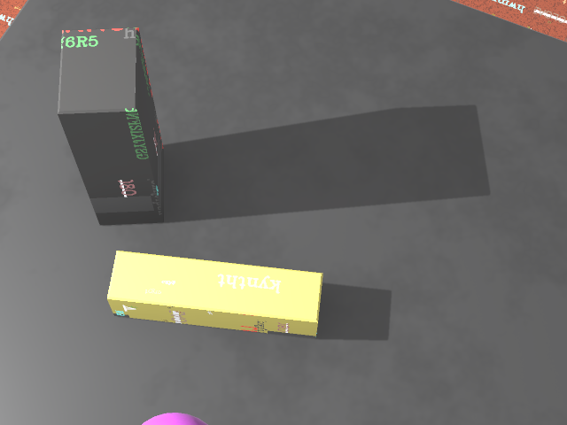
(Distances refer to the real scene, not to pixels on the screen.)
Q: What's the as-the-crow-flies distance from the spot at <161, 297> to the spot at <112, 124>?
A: 8 centimetres.
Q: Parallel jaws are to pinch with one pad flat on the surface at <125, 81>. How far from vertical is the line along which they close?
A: 0 deg.
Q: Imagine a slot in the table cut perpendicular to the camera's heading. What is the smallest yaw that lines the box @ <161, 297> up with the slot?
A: 7 deg.
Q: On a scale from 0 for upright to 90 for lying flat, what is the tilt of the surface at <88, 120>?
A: 0 deg.
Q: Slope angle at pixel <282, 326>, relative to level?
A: 90 deg.
